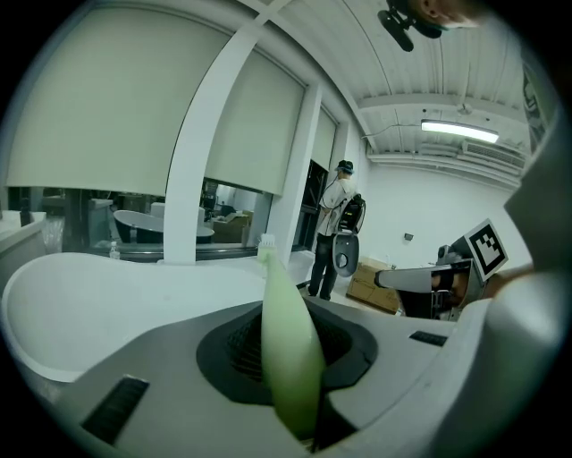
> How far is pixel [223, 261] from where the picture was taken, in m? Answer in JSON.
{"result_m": 1.149}
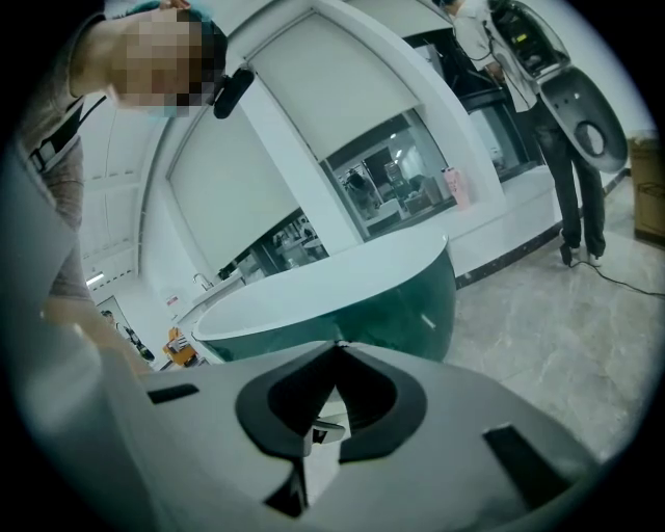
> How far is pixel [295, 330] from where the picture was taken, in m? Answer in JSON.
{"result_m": 0.400}
